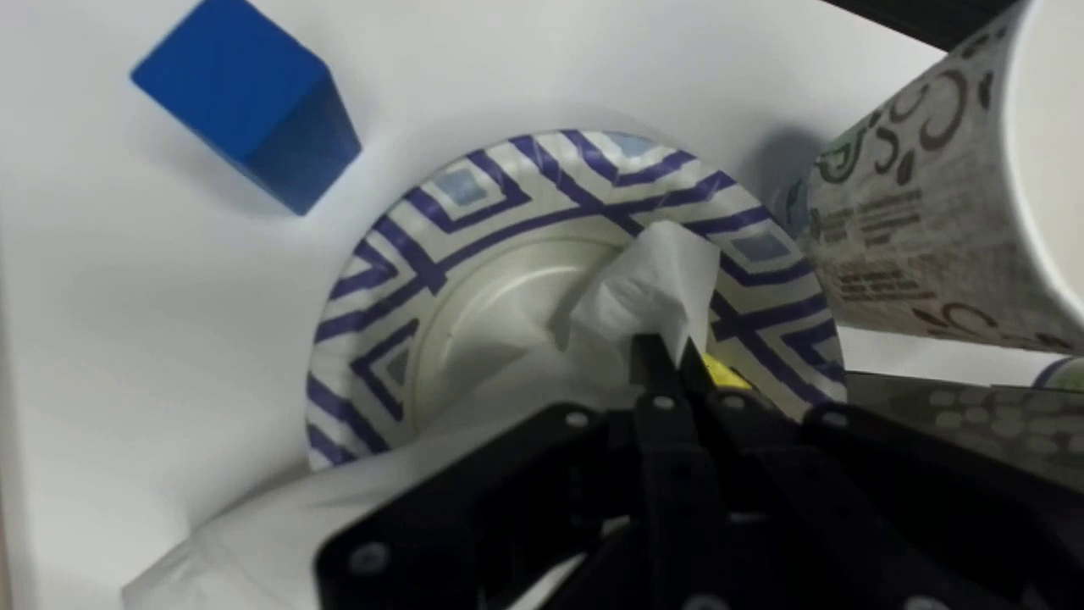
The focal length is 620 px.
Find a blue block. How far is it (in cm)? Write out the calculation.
Position in the image: (246, 94)
Edge pixels: (214, 150), (302, 45)
Apparent span = sqrt((302 - 214)^2 + (150 - 45)^2) = 137 px
True span: about 3.2 cm
Depth = focal length * true span / apparent span = 620 * 3.2 / 137 = 14.5 cm
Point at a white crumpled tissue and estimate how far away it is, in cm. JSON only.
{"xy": [639, 291], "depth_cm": 17.3}
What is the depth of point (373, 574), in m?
0.083
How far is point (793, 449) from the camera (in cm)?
10.4
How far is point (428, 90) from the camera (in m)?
0.211
